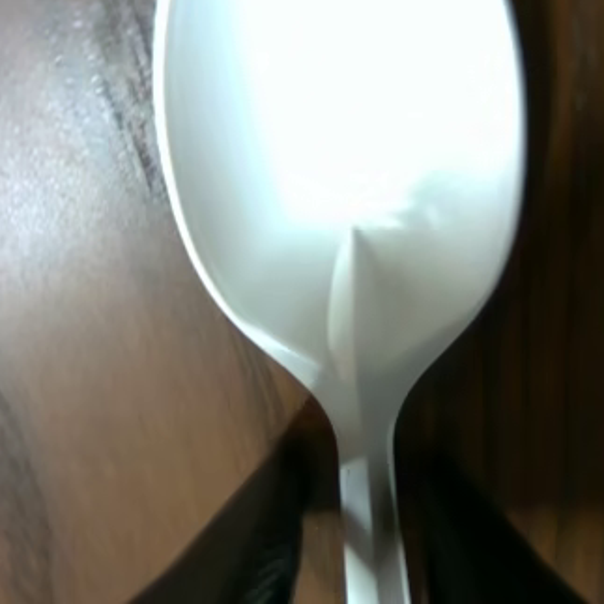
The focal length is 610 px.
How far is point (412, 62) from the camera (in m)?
0.06
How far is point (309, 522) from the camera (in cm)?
10.0
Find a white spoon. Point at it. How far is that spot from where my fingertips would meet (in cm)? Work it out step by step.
Where the fingertips would meet: pixel (346, 483), depth ~ 9.5 cm
White spoon: pixel (337, 86), depth ~ 6.5 cm
Forward = object depth - fingertip depth = 6.5 - 9.5 = -3.0 cm
Right of the fingertips ~ -0.1 cm
Down from the fingertips ~ -5.3 cm
Distance = sqrt(forward**2 + right**2 + down**2) = sqrt((-3.0)**2 + (-0.1)**2 + (-5.3)**2) = 6.1 cm
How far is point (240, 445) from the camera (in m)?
0.09
